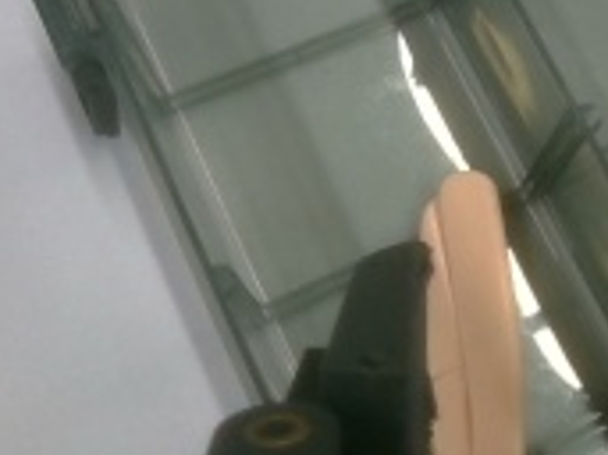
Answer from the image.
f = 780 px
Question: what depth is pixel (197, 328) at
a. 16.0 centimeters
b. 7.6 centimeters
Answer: a

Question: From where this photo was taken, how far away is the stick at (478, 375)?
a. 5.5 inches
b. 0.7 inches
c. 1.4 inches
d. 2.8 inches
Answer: a

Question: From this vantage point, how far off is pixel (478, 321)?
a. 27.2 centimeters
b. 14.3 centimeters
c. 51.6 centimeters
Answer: b

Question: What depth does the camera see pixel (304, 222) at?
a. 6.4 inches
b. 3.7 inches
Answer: a

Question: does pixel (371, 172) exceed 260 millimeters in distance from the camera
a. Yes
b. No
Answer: b

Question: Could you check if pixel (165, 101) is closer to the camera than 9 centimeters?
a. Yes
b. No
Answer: b

